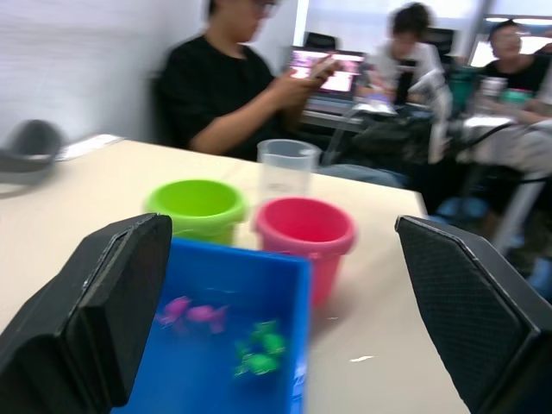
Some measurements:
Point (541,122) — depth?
429 millimetres
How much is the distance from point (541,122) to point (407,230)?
466 millimetres
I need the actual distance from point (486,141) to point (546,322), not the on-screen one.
442 millimetres
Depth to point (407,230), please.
97 millimetres
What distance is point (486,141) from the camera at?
423 millimetres
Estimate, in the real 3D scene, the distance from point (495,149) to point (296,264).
309 millimetres
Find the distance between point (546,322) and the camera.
56 millimetres
